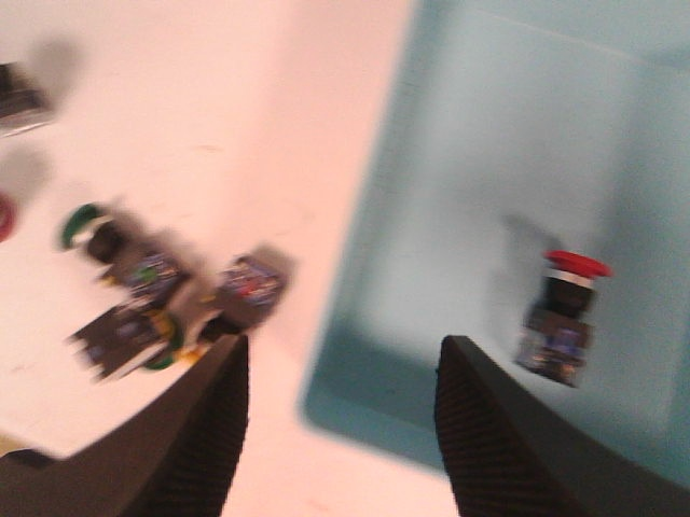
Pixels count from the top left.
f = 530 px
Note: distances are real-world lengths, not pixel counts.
| distance between the spot at <77, 433> and the spot at <601, 308> | 13.8 inches |
| camera-to-spot at <664, 203> distance | 14.3 inches |
| the spot at <569, 242> camera depth | 14.2 inches |
| estimated depth of the spot at <688, 179> | 14.4 inches |
| depth at the spot at <426, 234> | 14.2 inches |
| the spot at <247, 282> observed depth | 13.1 inches |
| camera depth of the spot at <77, 433> | 13.5 inches |
| the spot at <601, 308> z distance from camera | 14.0 inches |
